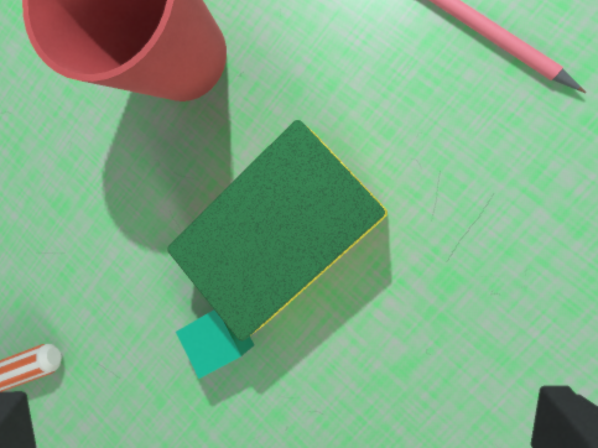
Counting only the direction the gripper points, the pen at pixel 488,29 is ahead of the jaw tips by 5.9in.
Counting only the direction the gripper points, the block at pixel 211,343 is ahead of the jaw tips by 5.0in.
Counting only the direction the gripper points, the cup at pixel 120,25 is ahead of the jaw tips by 7.2in.
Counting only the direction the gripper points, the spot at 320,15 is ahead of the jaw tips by 7.2in.
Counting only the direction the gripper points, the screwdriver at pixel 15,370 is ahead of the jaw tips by 6.1in.
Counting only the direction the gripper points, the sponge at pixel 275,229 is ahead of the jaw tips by 4.7in.
